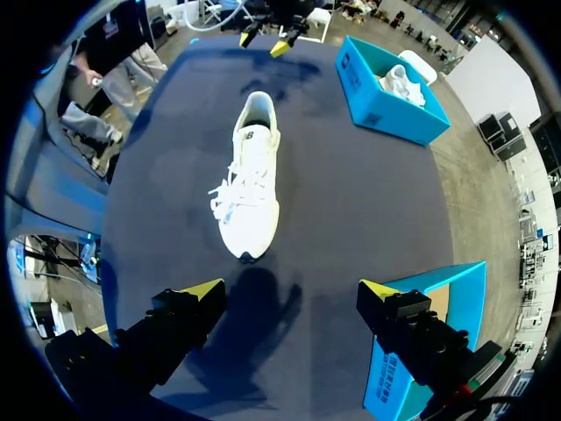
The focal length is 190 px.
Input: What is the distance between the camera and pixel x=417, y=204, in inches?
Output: 16.5
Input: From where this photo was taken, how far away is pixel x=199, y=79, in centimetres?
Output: 40.7
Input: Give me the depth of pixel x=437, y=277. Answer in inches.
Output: 10.7
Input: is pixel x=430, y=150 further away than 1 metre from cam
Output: no
